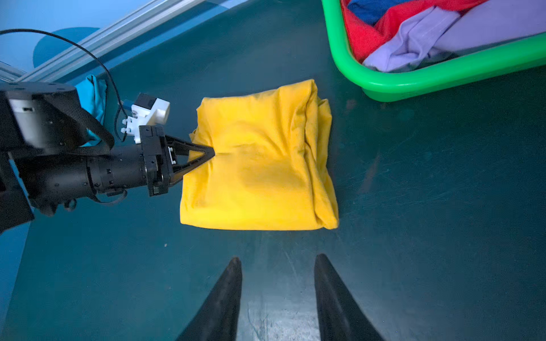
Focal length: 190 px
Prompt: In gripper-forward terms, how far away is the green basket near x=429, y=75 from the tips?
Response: 0.109 meters.

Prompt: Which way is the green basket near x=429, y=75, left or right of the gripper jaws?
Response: Right.

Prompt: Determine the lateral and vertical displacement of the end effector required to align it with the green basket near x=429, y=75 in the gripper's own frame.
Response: Right 0.133 meters, up 0.076 meters.

